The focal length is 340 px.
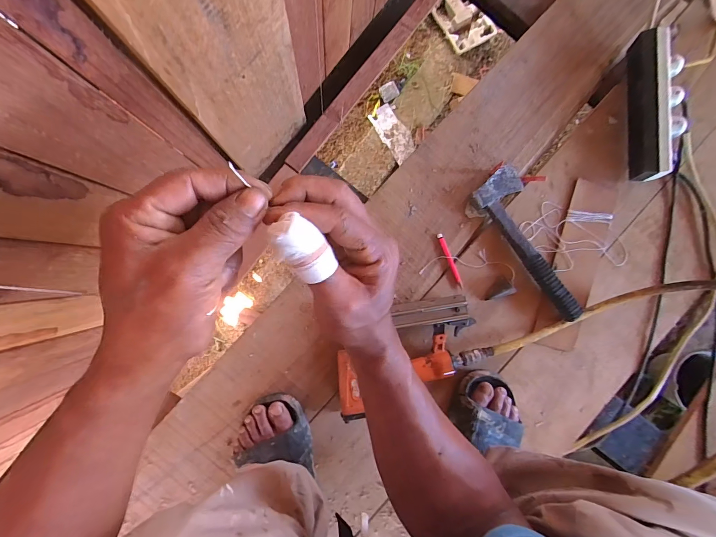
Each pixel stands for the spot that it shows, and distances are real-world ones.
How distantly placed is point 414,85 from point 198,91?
4.425 ft

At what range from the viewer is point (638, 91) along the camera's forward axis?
1.962 ft

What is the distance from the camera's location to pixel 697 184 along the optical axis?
62.0cm

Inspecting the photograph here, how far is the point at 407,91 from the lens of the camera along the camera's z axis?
57.26 inches

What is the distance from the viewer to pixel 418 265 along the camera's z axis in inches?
23.69

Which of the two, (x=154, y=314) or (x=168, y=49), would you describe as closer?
(x=154, y=314)

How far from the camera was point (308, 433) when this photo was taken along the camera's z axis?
22.33 inches

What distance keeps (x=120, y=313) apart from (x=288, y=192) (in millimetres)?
117

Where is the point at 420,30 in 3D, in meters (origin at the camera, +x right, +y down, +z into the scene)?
(0.270, -1.032, 1.494)

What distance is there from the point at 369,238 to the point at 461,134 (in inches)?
18.49

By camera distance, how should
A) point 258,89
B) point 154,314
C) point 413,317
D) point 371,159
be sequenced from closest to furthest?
point 154,314 < point 258,89 < point 413,317 < point 371,159

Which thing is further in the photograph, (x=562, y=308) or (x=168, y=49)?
(x=562, y=308)

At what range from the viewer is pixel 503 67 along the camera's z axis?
0.613m

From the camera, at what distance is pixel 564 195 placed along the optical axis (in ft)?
2.031

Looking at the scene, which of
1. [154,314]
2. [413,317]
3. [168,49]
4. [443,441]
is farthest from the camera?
[413,317]

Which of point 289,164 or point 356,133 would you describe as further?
point 356,133

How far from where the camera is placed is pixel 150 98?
0.293m

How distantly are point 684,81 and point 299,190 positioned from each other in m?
0.823

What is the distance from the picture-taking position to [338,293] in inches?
8.86

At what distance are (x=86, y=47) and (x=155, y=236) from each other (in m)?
0.141

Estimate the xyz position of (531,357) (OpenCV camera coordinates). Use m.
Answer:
(0.315, 0.161, 0.623)

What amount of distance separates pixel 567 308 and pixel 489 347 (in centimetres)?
15.2

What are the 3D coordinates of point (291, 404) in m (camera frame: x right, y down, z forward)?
(-0.108, 0.219, 0.555)
